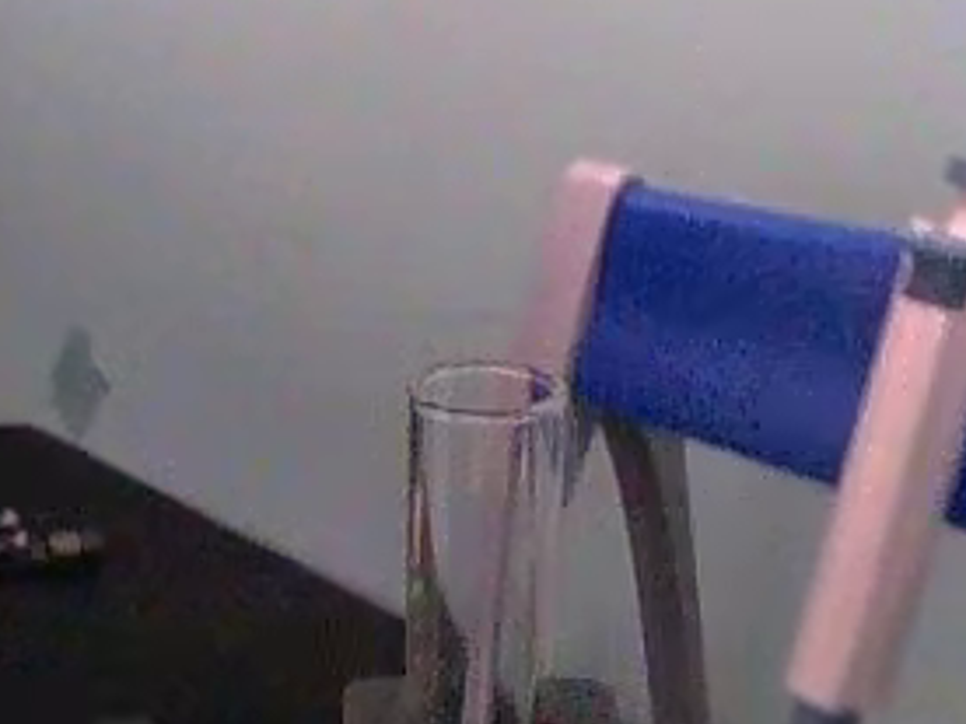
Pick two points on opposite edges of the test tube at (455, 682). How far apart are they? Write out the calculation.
Real size: about 1.3 cm
Edge pixels: (407, 681), (536, 685)
Apparent size = sqrt((536 - 407)^2 + (685 - 681)^2) = 129 px
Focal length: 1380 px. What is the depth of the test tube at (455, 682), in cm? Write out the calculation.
Distance = focal length * real size / apparent size = 1380 * 1.3 / 129 = 13.9 cm
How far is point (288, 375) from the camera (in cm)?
73.8
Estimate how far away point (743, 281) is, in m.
0.390
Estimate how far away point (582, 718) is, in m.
0.150
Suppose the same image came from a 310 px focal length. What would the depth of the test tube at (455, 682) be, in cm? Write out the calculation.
Distance = focal length * real size / apparent size = 310 * 1.3 / 129 = 3.1 cm
